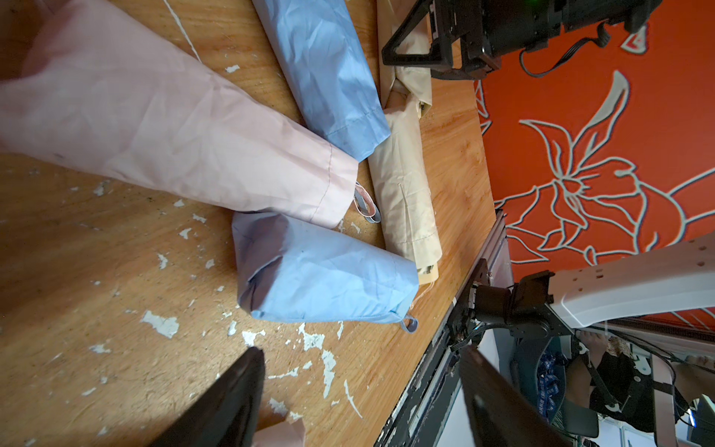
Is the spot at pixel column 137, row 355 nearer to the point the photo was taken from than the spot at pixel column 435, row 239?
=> Yes.
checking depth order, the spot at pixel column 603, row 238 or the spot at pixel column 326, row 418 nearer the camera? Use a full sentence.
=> Checking the spot at pixel column 603, row 238 against the spot at pixel column 326, row 418, the one with less depth is the spot at pixel column 326, row 418.
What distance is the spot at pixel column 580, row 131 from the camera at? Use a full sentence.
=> The spot at pixel column 580, row 131 has a depth from the camera of 53 cm.
